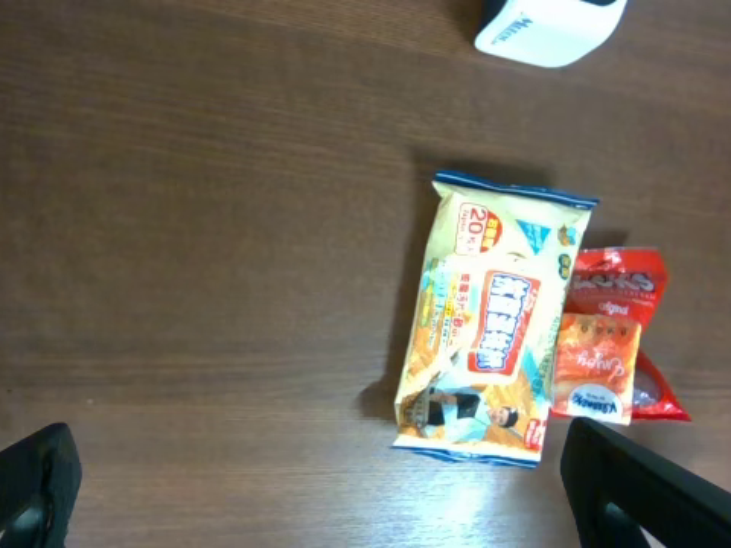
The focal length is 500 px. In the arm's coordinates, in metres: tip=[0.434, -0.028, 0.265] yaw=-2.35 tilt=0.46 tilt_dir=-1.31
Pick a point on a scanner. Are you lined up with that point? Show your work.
Scanner: at (549, 23)
Where the gripper would land: (231, 295)
Gap right in the picture ~ 0.218 m
Gap up in the picture ~ 0.197 m
Picture right, in the arm's axes = (cos(yaw), sin(yaw)) = (cos(-2.35), sin(-2.35)) = (-0.703, -0.711)
Picture up, in the arm's axes = (-sin(yaw), cos(yaw)) = (0.711, -0.703)
Move = gap right * picture right + gap up * picture up = 0.218 * (-0.703, -0.711) + 0.197 * (0.711, -0.703) = (-0.013, -0.293) m
Target = tip + move = (0.434, -0.028) + (-0.013, -0.293) = (0.421, -0.321) m
Distance to move = sqrt((-0.013)**2 + (-0.293)**2) = 0.293 m
Lined up (within 0.02 m)? 0.293 >= 0.02, so no
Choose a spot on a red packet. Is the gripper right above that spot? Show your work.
Red packet: at (626, 280)
Where the gripper would land: (231, 295)
Gap right in the picture ~ 0.328 m
Gap up in the picture ~ 0.011 m
Picture right, in the arm's axes = (cos(yaw), sin(yaw)) = (cos(-2.35), sin(-2.35)) = (-0.703, -0.711)
Picture up, in the arm's axes = (-sin(yaw), cos(yaw)) = (0.711, -0.703)
Move = gap right * picture right + gap up * picture up = 0.328 * (-0.703, -0.711) + 0.011 * (0.711, -0.703) = (-0.223, -0.241) m
Target = tip + move = (0.434, -0.028) + (-0.223, -0.241) = (0.211, -0.269) m
Distance to move = sqrt((-0.223)**2 + (-0.241)**2) = 0.328 m
Lined up (within 0.02 m)? 0.328 >= 0.02, so no
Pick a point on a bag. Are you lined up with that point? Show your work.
Bag: at (488, 318)
Where the gripper would land: (231, 295)
Gap right in the picture ~ 0.196 m
Gap up in the picture ~ -0.018 m
Picture right, in the arm's axes = (cos(yaw), sin(yaw)) = (cos(-2.35), sin(-2.35)) = (-0.703, -0.711)
Picture up, in the arm's axes = (-sin(yaw), cos(yaw)) = (0.711, -0.703)
Move = gap right * picture right + gap up * picture up = 0.196 * (-0.703, -0.711) + (-0.018) * (0.711, -0.703) = (-0.151, -0.127) m
Target = tip + move = (0.434, -0.028) + (-0.151, -0.127) = (0.283, -0.155) m
Distance to move = sqrt((-0.151)**2 + (-0.127)**2) = 0.197 m
Lined up (within 0.02 m)? 0.197 >= 0.02, so no
